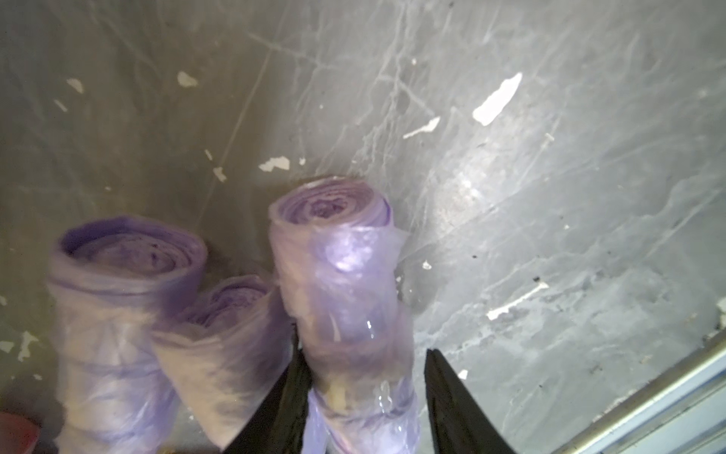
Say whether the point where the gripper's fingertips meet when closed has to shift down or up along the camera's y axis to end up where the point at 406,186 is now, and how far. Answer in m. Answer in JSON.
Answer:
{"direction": "up", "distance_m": 0.061}

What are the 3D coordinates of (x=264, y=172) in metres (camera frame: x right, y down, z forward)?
(-0.035, -0.015, 0.087)

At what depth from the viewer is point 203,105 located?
7.9 centimetres

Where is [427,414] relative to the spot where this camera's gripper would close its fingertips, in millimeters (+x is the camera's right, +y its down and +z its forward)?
(33, 45, 38)

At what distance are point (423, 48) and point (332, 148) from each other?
0.123 feet

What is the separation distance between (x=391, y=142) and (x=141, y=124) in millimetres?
81

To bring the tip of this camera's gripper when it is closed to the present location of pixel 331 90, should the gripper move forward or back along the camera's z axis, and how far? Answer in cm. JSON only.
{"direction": "back", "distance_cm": 1.9}

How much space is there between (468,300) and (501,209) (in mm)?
38

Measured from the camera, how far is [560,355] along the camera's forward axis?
115 mm

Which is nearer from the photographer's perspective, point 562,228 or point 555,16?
point 555,16

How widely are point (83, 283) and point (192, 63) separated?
0.217 feet

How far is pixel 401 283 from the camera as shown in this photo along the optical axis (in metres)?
0.10

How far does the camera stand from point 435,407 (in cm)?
8.3

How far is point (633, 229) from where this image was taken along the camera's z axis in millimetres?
91

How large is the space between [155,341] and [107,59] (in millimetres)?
80

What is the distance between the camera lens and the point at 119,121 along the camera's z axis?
0.08m

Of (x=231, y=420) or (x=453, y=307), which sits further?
(x=453, y=307)

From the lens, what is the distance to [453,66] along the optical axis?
0.07 m

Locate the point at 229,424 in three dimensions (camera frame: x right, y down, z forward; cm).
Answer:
(-4.5, 6.3, 8.3)

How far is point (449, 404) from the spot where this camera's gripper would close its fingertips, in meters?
0.03

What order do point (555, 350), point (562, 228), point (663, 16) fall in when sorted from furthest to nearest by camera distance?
point (555, 350), point (562, 228), point (663, 16)

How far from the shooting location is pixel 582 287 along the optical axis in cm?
10.1

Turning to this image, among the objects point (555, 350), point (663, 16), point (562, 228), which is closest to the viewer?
point (663, 16)

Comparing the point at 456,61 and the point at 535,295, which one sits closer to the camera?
the point at 456,61

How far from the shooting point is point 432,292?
10.4 cm

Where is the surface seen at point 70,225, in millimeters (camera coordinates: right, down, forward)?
(-114, 2, 98)

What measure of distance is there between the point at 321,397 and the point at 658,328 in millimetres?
141
